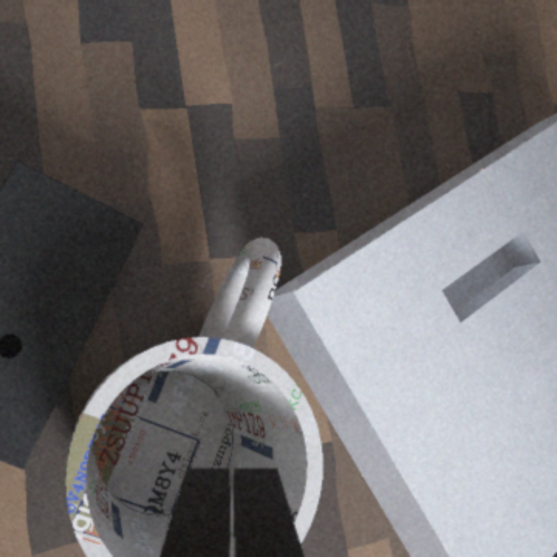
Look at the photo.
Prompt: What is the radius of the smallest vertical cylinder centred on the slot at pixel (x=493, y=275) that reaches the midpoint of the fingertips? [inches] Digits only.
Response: 5.4

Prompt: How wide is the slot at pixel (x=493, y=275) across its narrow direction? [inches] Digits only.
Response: 0.6

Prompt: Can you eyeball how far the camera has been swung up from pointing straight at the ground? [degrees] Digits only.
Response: 23

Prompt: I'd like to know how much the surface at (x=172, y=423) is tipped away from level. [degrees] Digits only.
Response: 0

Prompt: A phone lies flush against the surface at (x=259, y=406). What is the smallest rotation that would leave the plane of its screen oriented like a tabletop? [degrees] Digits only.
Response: 84

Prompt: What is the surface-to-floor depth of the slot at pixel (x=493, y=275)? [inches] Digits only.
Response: 0.5

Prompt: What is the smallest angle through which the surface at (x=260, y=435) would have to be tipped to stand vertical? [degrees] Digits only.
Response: 6

